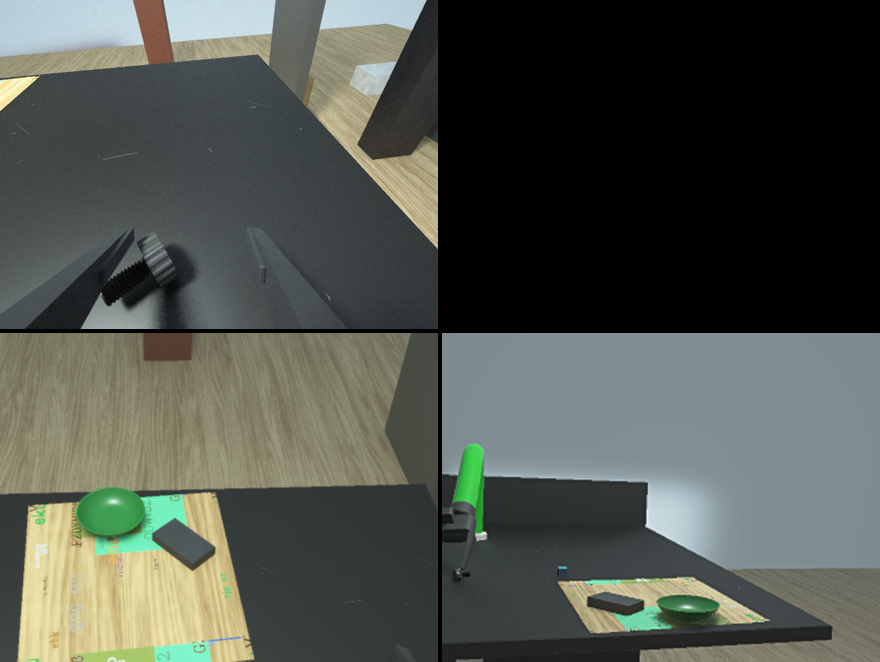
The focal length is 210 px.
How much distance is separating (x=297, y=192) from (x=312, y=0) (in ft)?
4.230

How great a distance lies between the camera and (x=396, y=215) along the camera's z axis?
152mm

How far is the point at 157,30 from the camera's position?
202.4 centimetres

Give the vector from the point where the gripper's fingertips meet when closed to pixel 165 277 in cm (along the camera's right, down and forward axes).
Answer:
(-1.2, 2.1, -0.6)

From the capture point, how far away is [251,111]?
26.9cm

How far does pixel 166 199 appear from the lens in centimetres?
17.3

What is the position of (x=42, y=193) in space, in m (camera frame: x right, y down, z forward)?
(-0.151, 0.025, 0.184)

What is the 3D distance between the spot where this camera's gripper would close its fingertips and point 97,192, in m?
0.110

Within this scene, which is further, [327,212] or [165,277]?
[327,212]

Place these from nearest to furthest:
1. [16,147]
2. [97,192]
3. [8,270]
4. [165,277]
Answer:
[165,277]
[8,270]
[97,192]
[16,147]

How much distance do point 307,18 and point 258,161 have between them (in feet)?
4.189

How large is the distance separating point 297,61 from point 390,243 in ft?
4.551

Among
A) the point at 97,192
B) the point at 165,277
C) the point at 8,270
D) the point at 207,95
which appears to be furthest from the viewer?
the point at 207,95

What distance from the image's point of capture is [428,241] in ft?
0.450

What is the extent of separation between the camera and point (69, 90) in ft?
1.141

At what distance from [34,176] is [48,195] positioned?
36 millimetres

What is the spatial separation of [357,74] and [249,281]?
275.6 cm

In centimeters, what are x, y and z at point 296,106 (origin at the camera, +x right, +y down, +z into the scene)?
(9.9, -7.4, 27.4)

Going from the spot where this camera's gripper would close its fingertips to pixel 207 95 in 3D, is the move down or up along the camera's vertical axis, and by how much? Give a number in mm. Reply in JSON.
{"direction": "up", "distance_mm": 137}

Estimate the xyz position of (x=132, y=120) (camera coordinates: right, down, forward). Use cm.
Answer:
(-10.7, -5.5, 26.8)

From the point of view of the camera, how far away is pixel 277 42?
1540 millimetres

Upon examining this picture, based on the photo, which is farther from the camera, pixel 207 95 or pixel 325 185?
pixel 207 95

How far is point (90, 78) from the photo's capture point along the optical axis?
38.5 centimetres

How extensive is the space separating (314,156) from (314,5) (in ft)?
4.054

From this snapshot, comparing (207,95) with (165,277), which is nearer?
(165,277)

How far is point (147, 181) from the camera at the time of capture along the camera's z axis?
18.9 centimetres

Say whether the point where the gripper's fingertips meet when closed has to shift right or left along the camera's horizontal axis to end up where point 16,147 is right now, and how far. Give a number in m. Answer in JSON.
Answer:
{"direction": "left", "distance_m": 0.207}
